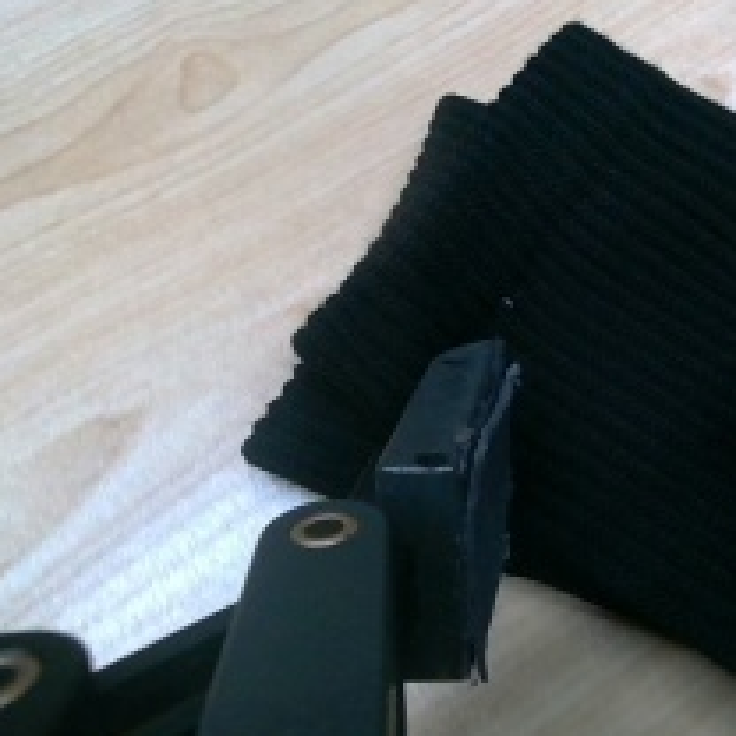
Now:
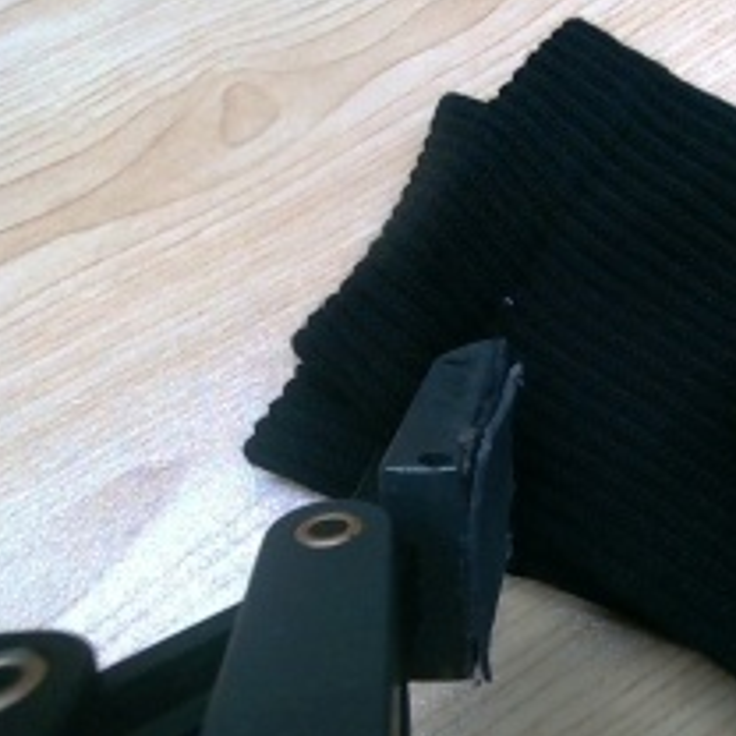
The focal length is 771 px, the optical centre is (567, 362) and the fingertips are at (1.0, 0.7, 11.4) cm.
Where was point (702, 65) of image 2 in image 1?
[649, 30]
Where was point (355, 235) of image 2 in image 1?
[310, 195]
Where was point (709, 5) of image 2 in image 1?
out of view
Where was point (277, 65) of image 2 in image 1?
[236, 34]
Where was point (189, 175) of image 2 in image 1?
[149, 140]
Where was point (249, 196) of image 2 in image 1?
[208, 160]
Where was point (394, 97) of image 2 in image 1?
[349, 63]
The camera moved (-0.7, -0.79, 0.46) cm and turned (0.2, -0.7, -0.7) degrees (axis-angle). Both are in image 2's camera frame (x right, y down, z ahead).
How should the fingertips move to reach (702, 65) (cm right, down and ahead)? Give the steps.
Same point in image 1: (649, 30)
Lens distortion: small
Corrected for the turn = (649, 30) rotated by (-0.2, 0.7, 0.7) degrees = (662, 34)
Shift in x = 662 − 702 = -40 px
Pixels from centre = 662 − 567 = 95 px
Depth = (focal length × move right − pixels from centre × move ahead) ÷ shift = (771 × (-0.7) − 95 × 0.46) ÷ (-40) = (-539.7 − 43.7) ÷ (-40) = -583.4 ÷ (-40) = 14.6 cm
Right of the camera = (x − centre x) × depth ÷ focal length = (702 − 567) × 14.6 ÷ 771 = 2.6 cm
Down from the camera = (y − centre y) × depth ÷ focal length = (65 − 362) × 14.6 ÷ 771 = -5.6 cm
Offset = (right, down, depth) − fingertips = (2.6, -5.6, 14.6) − (1.0, 0.7, 11.4) = (1.6, -6.3, 3.2) cm
Would the fingertips close on that exact spot? no
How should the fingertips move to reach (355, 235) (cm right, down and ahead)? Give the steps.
Same point in image 1: (310, 195)
Lens distortion: small
Corrected for the turn = (310, 195) rotated by (-0.2, 0.7, 0.7) degrees = (323, 195)
Shift in y = 195 − 235 = -40 px
Pixels from centre = 195 − 362 = -167 px
Depth = (focal length × move down − pixels from centre × move ahead) ÷ shift = (771 × (-0.79) − (-167) × 0.46) ÷ (-40) = (-609.09 − (-76.82)) ÷ (-40) = -532.27 ÷ (-40) = 13.3 cm
Right of the camera = (x − centre x) × depth ÷ focal length = (355 − 567) × 13.3 ÷ 771 = -3.7 cm
Down from the camera = (y − centre y) × depth ÷ focal length = (235 − 362) × 13.3 ÷ 771 = -2.2 cm
Offset = (right, down, depth) − fingertips = (-3.7, -2.2, 13.3) − (1.0, 0.7, 11.4) = (-4.7, -2.9, 1.9) cm
Would the fingertips close on that exact spot? no
